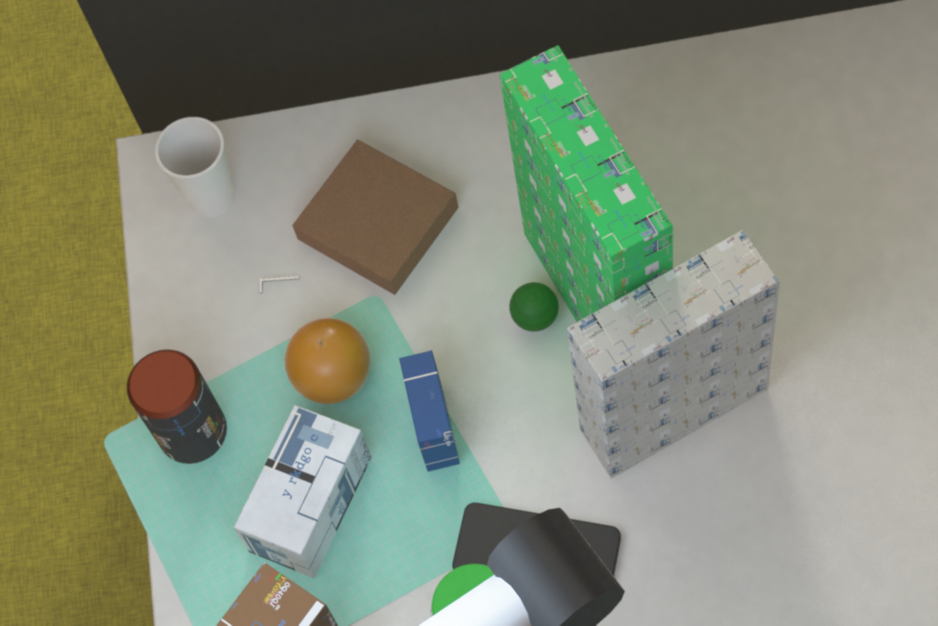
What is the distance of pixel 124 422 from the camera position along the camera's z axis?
255.6 centimetres

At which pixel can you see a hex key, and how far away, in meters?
[275,279], 1.904 meters

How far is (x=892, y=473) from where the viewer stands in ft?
5.801

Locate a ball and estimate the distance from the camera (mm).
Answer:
(533,306), 1821 mm

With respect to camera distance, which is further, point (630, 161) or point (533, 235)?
point (533, 235)

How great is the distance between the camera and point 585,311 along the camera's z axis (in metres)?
1.785

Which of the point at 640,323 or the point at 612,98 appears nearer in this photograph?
the point at 640,323

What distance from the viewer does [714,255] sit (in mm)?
1619

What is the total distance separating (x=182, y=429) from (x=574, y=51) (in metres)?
0.687

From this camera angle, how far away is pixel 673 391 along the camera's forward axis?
1.686 meters

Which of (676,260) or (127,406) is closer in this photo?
(676,260)

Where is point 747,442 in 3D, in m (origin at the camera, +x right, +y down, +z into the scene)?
(0.252, 0.117, 1.793)

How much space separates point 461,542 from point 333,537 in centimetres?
11.8

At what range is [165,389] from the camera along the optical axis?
5.693 feet

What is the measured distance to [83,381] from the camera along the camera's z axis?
2.587 m

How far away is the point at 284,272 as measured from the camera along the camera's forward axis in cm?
191.1

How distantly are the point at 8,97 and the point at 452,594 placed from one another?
1399 millimetres

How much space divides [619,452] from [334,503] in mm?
256

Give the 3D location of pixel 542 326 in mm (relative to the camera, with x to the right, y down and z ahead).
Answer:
(68, 13, 1832)
